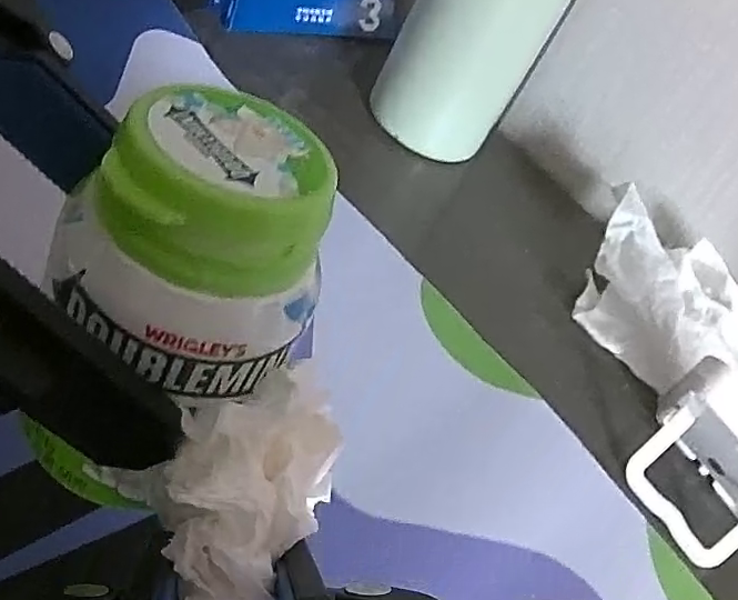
Prompt: Please compute the straight-line distance between the spot at pixel 190,113 and the spot at pixel 536,192.
A) 20.1 centimeters
B) 32.3 centimeters
C) 12.5 centimeters
Response: B

Prompt: Work out how far the spot at pixel 653,7 is from the camera's viewpoint.
A) 10.1 centimeters
B) 73.8 centimeters
C) 19.6 centimeters
D) 38.0 centimeters
Response: D

Prompt: I'd like the distance from the camera to the spot at pixel 704,119.
A) 14.2 centimeters
B) 62.9 centimeters
C) 23.3 centimeters
D) 38.3 centimeters
Response: D

Prompt: Along the viewing direction, how far away is the spot at pixel 190,113?
A) 7.9 centimeters
B) 12.9 centimeters
C) 4.9 centimeters
Response: B

